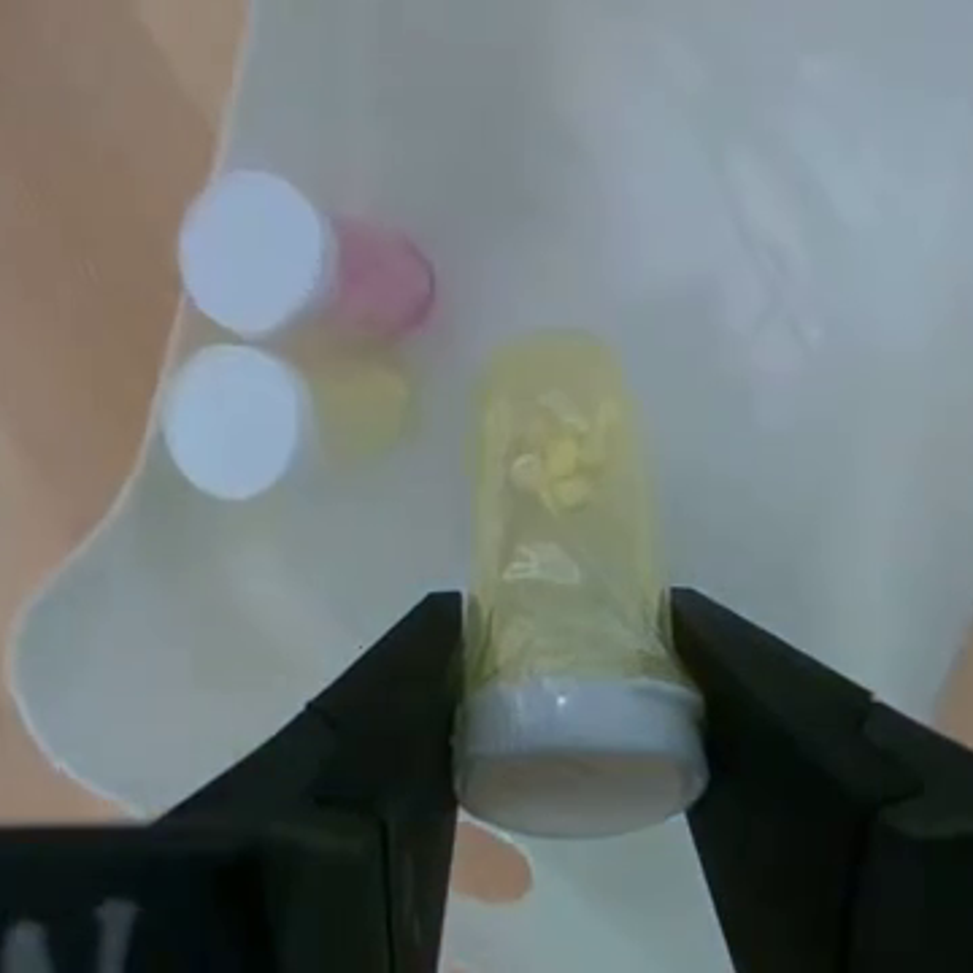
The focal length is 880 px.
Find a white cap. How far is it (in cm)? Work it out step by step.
Pixel: (255, 231)
Endpoints: (198, 199), (309, 310)
Size in pixels = √((309 - 198)² + (310 - 199)²) = 157 px
Actual size ≈ 2.6 cm
Depth = focal length × actual size / size in pixels = 880 × 2.6 / 157 = 14.6 cm
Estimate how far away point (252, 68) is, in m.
0.205
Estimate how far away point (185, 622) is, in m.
0.186
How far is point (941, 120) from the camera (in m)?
0.172
